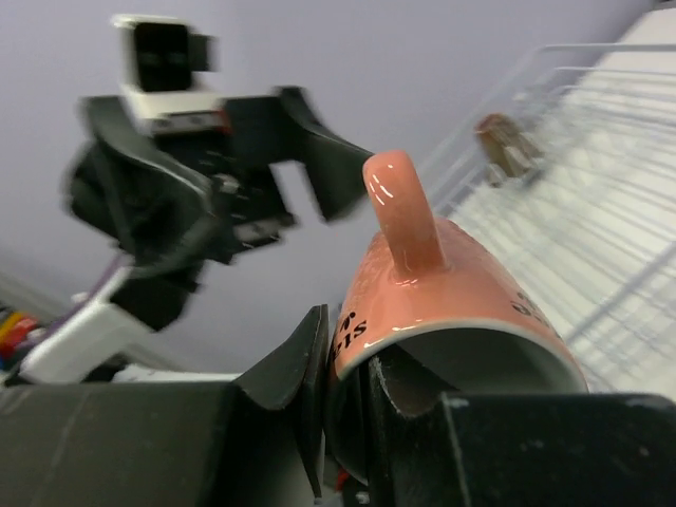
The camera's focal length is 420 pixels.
Let me know the depth of the spot at (172, 308). (in inches) Leave out the unit.
Answer: 14
Let me know the depth of the spot at (200, 355). (in inches) Leave out the unit.
Answer: 31
Let me know the depth of the spot at (558, 118). (in inches) Leave out the unit.
Answer: 26
Let me know the depth of the spot at (156, 135). (in inches) Leave out the unit.
Answer: 10
Let me know the depth of the spot at (538, 235). (in inches) Leave out the unit.
Answer: 21
Let me know the depth of the spot at (233, 70). (in inches) Leave out the unit.
Answer: 24
